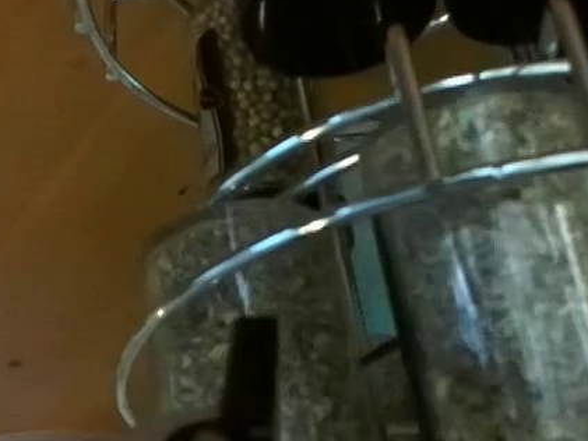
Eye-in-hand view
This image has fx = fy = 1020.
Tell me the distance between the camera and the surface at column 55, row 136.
Maybe 407 mm.
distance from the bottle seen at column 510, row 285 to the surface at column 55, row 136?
Looks like 273 mm.
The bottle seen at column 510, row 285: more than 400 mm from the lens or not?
no
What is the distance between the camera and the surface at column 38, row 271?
I'd estimate 496 mm.
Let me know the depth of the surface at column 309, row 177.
Maybe 198 mm.
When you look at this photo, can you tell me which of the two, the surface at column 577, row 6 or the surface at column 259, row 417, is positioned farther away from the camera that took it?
The surface at column 577, row 6 is more distant.
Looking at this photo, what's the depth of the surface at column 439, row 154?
Somewhere near 174 mm.
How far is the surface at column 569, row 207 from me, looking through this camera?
I'd say 174 mm.
